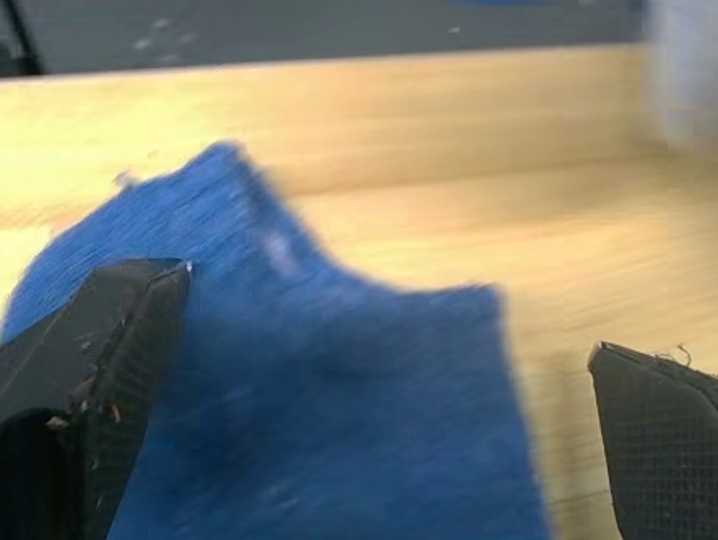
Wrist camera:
Range to the spot at x=632, y=241, in cm? -> ~14.1 cm
Could you check if the spot at x=442, y=332 is closer to the camera than 20 cm? -> yes
The spot at x=80, y=178 — depth, in cm? -> ~13.5 cm
Distance of the spot at x=572, y=348 relative to the spot at x=80, y=178, in cm? -> ~10.6 cm
Can you estimate how far the spot at x=491, y=192 is from the spot at x=384, y=223, in cm? -> ~2.7 cm
23 cm — is the spot at x=579, y=264 closer than that to the camera? -> yes
Of the spot at x=572, y=348 and the spot at x=491, y=192, which one is farther from the camera? -> the spot at x=491, y=192
What distance separates the spot at x=384, y=223 from the camera, in cm? -> ~13.4 cm
